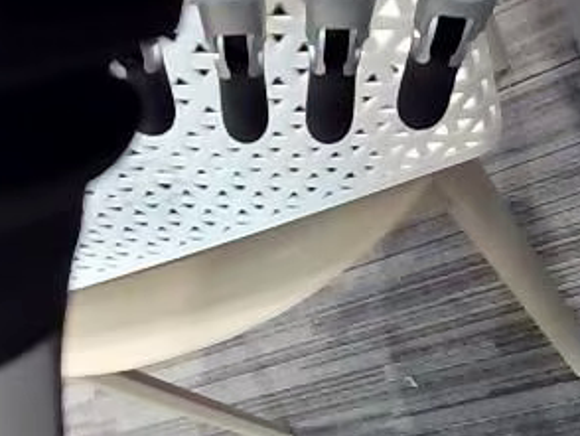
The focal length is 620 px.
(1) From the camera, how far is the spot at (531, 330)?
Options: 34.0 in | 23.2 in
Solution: 23.2 in
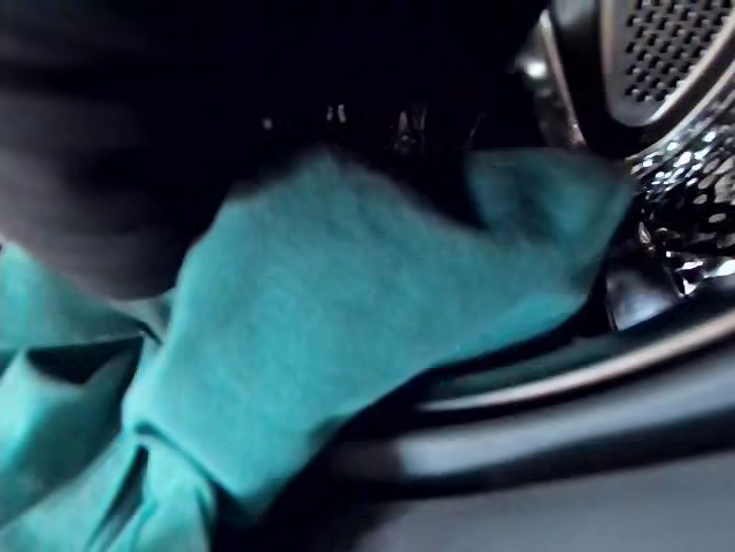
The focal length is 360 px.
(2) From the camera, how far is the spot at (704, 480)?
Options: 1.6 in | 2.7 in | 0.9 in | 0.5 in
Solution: 2.7 in
